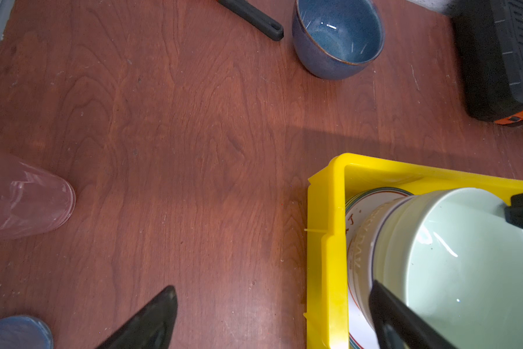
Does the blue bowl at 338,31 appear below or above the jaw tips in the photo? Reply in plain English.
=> In the photo, the blue bowl at 338,31 is above the jaw tips.
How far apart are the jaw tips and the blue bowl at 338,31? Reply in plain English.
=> Straight-line range from the fingertips to the blue bowl at 338,31: 403 millimeters.
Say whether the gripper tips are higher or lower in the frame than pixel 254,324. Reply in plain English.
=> In the frame, the gripper tips appear higher than pixel 254,324.
